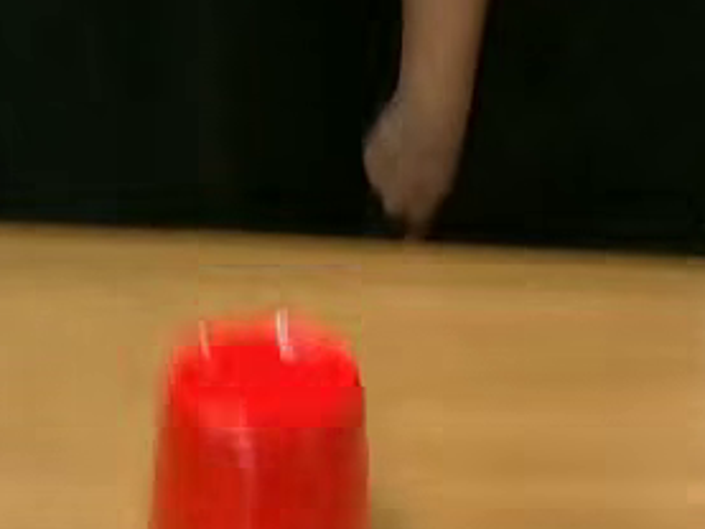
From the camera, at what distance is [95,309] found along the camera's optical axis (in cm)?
56.0

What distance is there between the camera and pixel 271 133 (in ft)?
2.438

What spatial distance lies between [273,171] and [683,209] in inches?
11.70

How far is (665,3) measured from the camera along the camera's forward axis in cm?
65.0

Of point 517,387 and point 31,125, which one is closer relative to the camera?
point 517,387

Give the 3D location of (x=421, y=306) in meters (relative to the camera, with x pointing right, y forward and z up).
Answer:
(0.041, 0.591, -0.026)

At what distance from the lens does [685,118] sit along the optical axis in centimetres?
67.9

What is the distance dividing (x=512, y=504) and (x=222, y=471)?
0.608 feet

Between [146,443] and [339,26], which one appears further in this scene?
[339,26]

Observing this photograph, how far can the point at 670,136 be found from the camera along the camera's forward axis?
685 millimetres

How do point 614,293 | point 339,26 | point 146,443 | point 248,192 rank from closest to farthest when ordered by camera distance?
point 146,443, point 614,293, point 339,26, point 248,192

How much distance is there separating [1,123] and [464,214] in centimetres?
33.8

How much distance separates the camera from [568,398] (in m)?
0.514

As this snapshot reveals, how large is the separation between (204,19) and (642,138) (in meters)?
0.310

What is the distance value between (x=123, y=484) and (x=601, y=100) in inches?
16.54

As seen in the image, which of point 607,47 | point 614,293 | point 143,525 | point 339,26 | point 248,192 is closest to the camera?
point 143,525

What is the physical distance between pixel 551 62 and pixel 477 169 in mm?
88

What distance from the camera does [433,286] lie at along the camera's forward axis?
2.022ft

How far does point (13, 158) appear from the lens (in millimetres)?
741

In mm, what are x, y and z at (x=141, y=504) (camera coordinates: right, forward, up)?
(-90, 417, -102)

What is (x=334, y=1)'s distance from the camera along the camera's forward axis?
707 mm

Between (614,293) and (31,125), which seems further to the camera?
(31,125)

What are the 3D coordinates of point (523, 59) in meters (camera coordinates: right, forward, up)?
(0.114, 0.681, 0.135)
